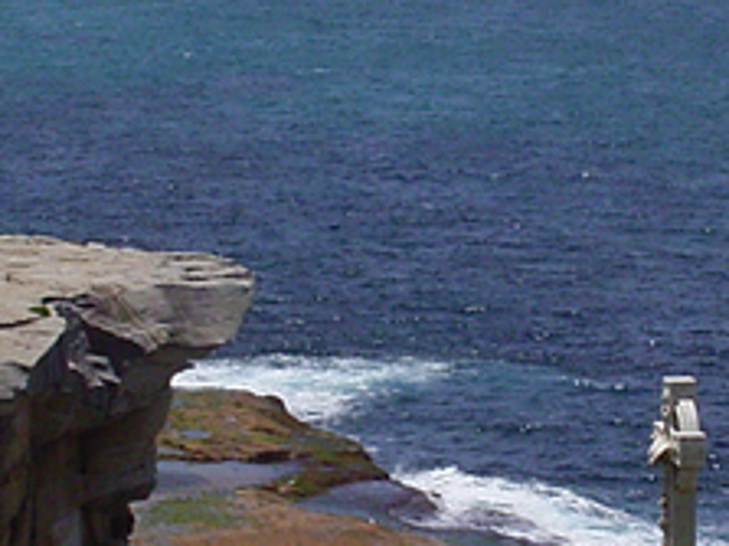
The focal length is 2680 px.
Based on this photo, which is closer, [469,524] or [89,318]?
[89,318]

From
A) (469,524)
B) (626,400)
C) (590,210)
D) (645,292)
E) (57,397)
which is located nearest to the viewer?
(57,397)

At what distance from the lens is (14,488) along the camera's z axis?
1028 inches

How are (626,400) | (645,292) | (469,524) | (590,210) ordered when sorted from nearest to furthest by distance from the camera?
(469,524) → (626,400) → (645,292) → (590,210)

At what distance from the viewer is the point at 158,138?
7364 centimetres

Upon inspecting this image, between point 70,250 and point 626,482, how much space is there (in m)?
10.5

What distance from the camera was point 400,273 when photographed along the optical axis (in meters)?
54.1

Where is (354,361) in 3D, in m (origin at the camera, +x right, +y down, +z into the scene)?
(-0.17, 1.54, 46.83)

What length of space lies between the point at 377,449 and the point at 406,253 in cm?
1579

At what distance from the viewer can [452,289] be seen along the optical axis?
172 feet

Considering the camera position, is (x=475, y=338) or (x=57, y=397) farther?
(x=475, y=338)

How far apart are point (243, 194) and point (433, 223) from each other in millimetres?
5923

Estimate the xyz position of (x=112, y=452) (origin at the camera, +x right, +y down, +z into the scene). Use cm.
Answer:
(-270, 193, 2878)

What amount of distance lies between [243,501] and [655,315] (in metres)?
15.9

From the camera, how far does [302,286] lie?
52763 millimetres

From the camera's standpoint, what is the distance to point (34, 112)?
79.1 metres

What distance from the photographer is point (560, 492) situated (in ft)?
125

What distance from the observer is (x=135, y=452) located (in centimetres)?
2915

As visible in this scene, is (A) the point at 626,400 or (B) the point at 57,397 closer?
(B) the point at 57,397

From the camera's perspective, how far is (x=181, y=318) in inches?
1151

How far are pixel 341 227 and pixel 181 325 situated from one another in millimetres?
29781

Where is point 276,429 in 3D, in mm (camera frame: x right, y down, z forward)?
(-1333, 2367, 40527)

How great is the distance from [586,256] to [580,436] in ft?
51.9
